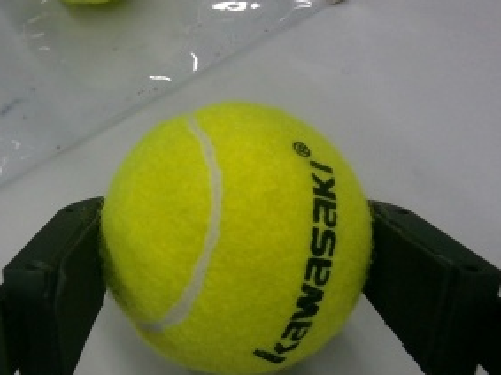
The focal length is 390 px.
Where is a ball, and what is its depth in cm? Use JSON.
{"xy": [238, 220], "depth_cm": 6.7}
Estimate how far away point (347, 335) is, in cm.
11.8
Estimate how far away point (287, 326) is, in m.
0.071
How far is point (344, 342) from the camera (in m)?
0.118
